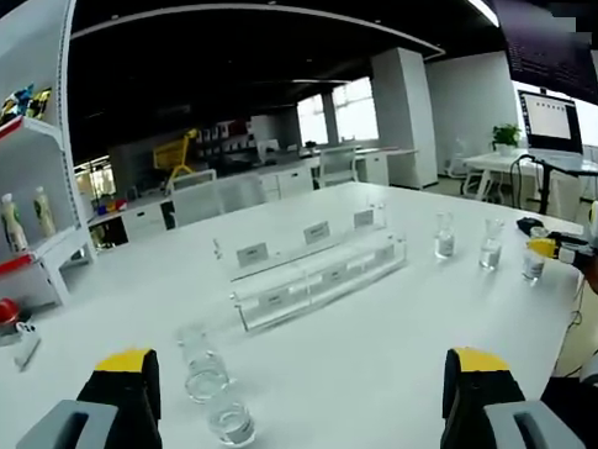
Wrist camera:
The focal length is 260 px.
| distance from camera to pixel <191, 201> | 1143 mm |
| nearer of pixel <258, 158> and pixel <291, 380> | Pixel <291, 380> |
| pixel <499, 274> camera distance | 377 mm |
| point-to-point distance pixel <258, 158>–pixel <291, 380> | 5076 mm |
